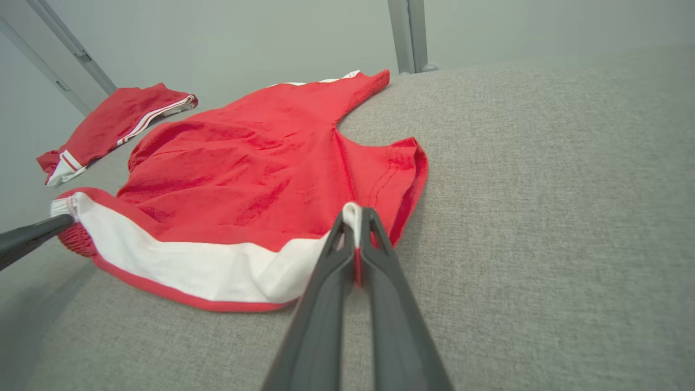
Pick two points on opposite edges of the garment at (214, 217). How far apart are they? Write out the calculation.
True size ≈ 23.9 cm
Edge pixels: (94, 260), (420, 146)
Size in pixels = sqrt((420 - 94)^2 + (260 - 146)^2) = 345 px
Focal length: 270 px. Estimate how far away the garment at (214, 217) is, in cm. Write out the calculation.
Depth = focal length * true size / size in pixels = 270 * 23.9 / 345 = 18.7 cm
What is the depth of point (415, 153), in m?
0.168
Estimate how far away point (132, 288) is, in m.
0.185
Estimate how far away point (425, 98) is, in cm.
25.3
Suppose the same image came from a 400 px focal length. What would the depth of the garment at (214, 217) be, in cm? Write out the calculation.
Depth = focal length * true size / size in pixels = 400 * 23.9 / 345 = 27.7 cm
